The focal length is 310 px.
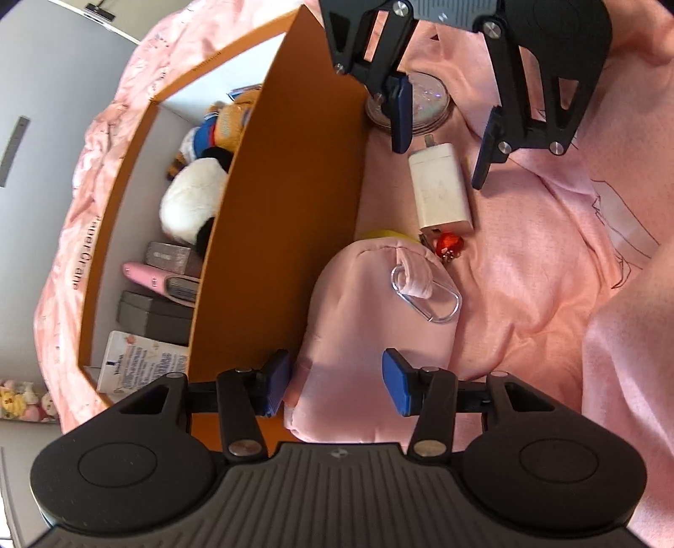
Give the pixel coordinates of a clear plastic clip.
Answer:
(426, 291)

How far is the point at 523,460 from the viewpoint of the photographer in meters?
0.049

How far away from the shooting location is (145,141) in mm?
263

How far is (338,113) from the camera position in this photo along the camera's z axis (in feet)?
0.637

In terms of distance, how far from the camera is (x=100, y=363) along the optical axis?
0.234 m

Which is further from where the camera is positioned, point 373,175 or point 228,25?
point 228,25

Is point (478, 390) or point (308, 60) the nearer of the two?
point (478, 390)

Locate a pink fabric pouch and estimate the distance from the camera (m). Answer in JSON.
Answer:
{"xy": [371, 329], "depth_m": 0.151}

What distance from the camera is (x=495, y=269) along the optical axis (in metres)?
0.170

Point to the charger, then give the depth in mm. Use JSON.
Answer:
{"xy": [442, 190], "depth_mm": 175}

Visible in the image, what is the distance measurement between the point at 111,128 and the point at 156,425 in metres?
1.001

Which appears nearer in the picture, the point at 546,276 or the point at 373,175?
the point at 546,276

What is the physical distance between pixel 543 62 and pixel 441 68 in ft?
0.494

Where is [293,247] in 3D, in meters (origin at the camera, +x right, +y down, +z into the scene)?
(-0.024, -0.017, 0.163)

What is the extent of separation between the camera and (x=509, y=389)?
8.3cm

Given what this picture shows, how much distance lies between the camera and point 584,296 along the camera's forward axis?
0.471 ft

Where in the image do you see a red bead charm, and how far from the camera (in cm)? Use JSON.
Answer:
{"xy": [451, 245], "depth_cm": 18.0}

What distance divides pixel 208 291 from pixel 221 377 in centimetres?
4.0

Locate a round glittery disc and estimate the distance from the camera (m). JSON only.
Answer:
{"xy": [426, 106], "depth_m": 0.203}

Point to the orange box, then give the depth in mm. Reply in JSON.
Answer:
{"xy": [295, 190], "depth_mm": 162}

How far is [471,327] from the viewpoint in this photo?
17.0cm

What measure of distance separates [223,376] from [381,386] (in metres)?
0.082

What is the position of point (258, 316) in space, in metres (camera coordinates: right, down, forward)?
(-0.038, 0.017, 0.144)
